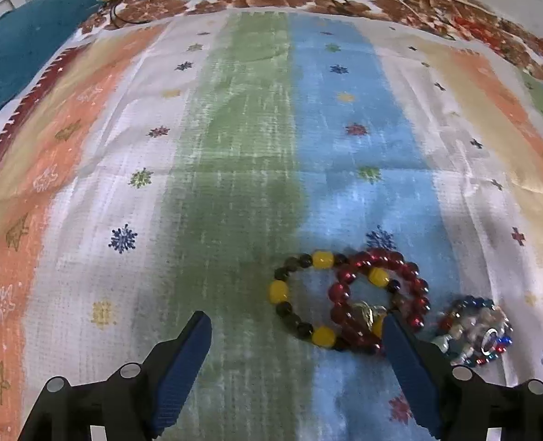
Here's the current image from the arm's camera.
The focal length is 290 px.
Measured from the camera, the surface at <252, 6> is 0.443 m away.
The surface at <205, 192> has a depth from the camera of 0.212 m.
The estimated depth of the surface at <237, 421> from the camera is 0.126 m.
